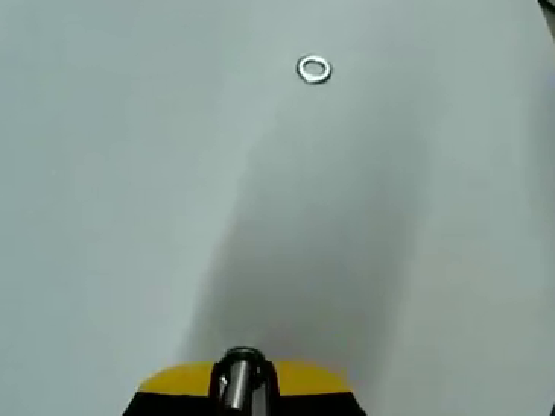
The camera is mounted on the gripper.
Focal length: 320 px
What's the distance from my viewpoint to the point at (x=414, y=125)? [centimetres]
16.0 cm

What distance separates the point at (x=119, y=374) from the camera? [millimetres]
125 mm

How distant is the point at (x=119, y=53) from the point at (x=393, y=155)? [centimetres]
16.8 cm

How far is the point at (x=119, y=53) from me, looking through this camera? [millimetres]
163 mm

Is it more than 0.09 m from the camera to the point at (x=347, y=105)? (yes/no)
Yes

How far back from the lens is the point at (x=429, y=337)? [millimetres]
137 mm

